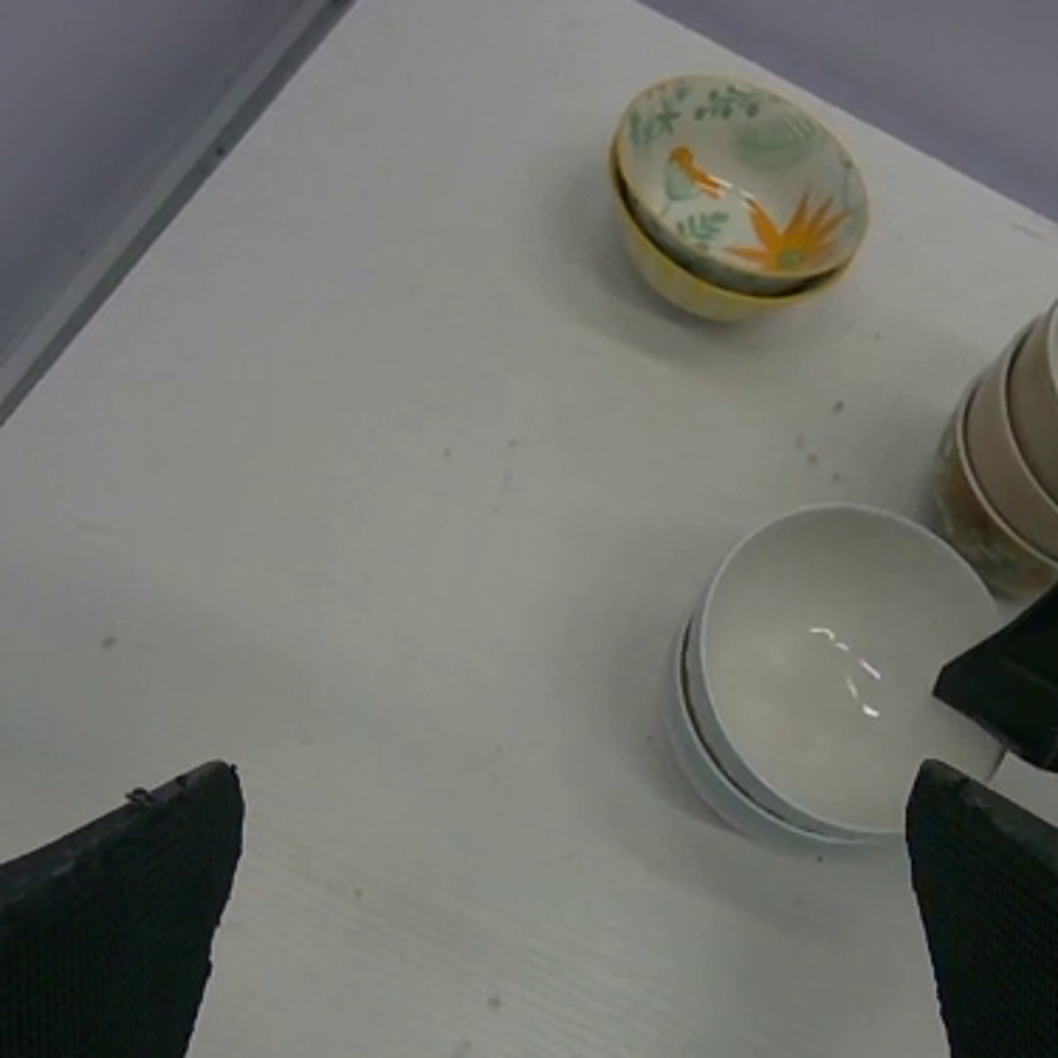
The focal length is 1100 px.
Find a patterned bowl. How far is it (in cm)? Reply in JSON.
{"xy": [737, 184], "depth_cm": 54.9}
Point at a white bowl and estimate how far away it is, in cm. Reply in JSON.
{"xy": [839, 610], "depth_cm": 42.6}
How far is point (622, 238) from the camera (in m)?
0.544
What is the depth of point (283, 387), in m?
0.461
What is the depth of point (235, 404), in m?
0.452
